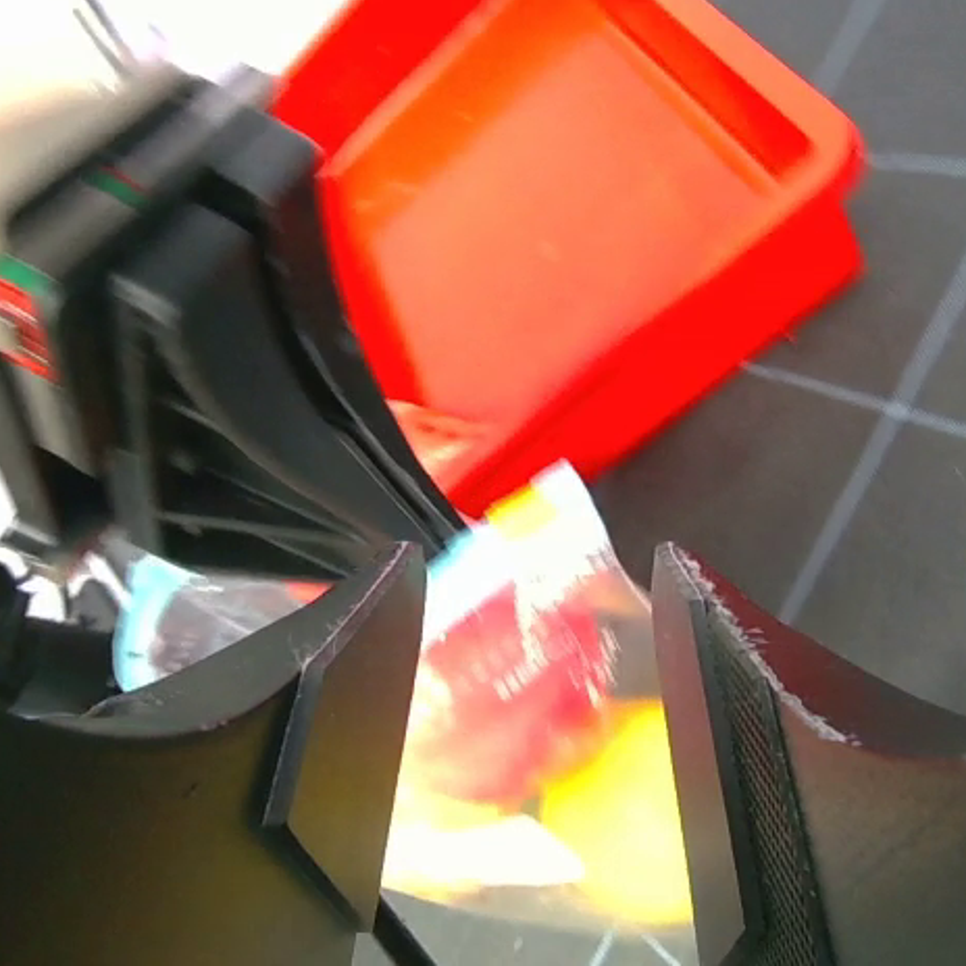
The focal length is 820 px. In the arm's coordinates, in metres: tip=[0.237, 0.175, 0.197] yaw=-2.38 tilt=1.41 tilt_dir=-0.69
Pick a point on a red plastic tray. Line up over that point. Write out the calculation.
Red plastic tray: pixel (581, 190)
Where the gripper would land: (842, 729)
Gap right in the image ≈ -0.094 m
Gap up in the image ≈ 0.305 m
Image right, in the arm's axes = (cos(yaw), sin(yaw)) = (cos(-2.38), sin(-2.38)) = (-0.724, -0.690)
Image up, in the arm's axes = (-sin(yaw), cos(yaw)) = (0.690, -0.724)
Move = gap right * image right + gap up * image up = -0.094 * (-0.724, -0.690) + 0.305 * (0.690, -0.724) = (0.279, -0.156) m
New position = tip + move = (0.237, 0.175) + (0.279, -0.156) = (0.516, 0.019) m
Length of the move = sqrt(0.279^2 + (-0.156)^2) = 0.320 m
Lined up to begin with (within 0.02 m)? 0.320 >= 0.02, so no
